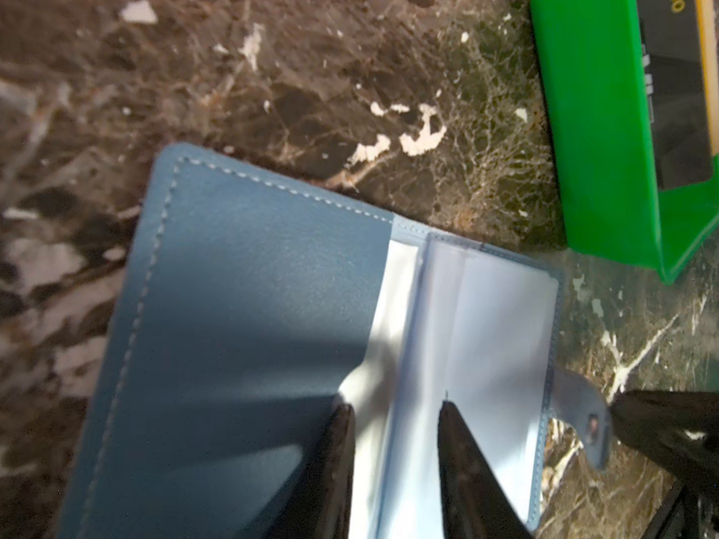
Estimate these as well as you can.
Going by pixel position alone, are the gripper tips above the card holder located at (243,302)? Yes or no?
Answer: No.
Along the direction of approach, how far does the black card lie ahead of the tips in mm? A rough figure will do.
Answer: Looks like 88 mm.
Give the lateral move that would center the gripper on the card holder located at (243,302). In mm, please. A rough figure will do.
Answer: Probably 34 mm left.
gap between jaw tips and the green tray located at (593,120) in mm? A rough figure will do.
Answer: The gap is 130 mm.
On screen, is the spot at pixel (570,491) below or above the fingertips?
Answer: In the image, the spot at pixel (570,491) is below the fingertips.
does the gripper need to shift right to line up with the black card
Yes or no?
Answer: Yes.
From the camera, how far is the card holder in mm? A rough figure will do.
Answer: 78 mm or so.
